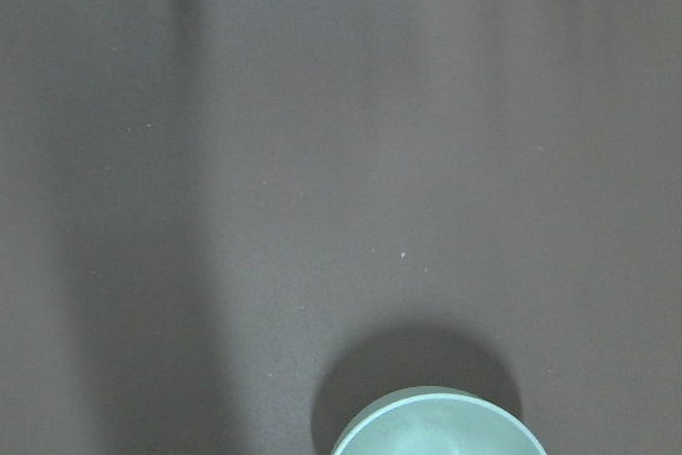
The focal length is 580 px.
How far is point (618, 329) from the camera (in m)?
0.37
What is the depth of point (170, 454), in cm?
37.6
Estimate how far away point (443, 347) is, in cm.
37.4
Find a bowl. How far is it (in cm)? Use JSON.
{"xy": [426, 435], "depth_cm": 36.8}
